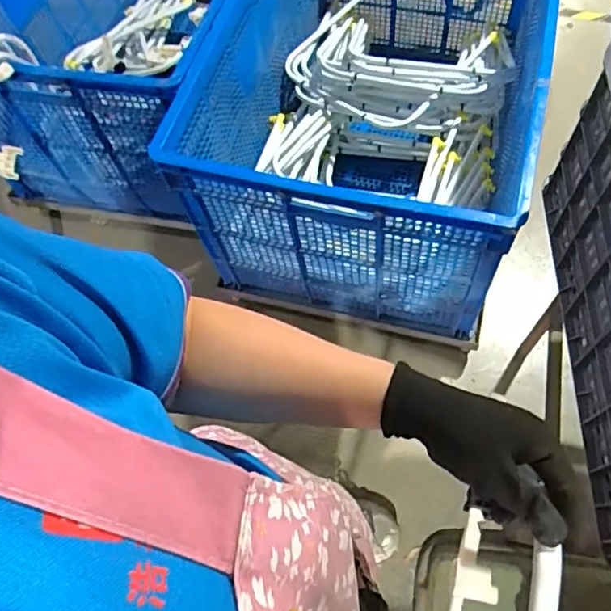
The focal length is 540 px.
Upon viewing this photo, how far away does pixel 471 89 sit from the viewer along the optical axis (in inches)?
53.06

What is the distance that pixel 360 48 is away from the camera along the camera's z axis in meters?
1.693

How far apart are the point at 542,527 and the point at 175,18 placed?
1.978 metres

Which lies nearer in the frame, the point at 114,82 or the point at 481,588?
the point at 481,588

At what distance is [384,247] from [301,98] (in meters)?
0.709

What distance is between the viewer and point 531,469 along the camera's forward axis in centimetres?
37.4

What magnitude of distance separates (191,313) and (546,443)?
0.266 m

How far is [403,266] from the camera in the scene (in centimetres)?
110.8

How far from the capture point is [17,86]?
47.92 inches

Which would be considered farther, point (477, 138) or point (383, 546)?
point (477, 138)

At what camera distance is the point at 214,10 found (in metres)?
1.172

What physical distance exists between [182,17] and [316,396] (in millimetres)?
1852

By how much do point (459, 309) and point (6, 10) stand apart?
5.347ft

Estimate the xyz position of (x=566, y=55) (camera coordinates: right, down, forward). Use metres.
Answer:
(1.109, -1.062, 2.089)

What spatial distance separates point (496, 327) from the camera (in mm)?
1794

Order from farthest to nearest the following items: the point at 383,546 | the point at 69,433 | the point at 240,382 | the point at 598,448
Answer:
1. the point at 383,546
2. the point at 598,448
3. the point at 240,382
4. the point at 69,433

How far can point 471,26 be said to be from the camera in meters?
1.620

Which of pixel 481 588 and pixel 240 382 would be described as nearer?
pixel 240 382

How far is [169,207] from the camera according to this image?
159.8cm

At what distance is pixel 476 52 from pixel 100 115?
3.259ft

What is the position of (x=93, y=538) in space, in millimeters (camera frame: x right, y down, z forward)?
(-64, 71, 183)

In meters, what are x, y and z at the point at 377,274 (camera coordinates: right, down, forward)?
(0.161, -0.070, 1.174)

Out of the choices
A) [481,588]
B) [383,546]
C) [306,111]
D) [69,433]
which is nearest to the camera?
[69,433]
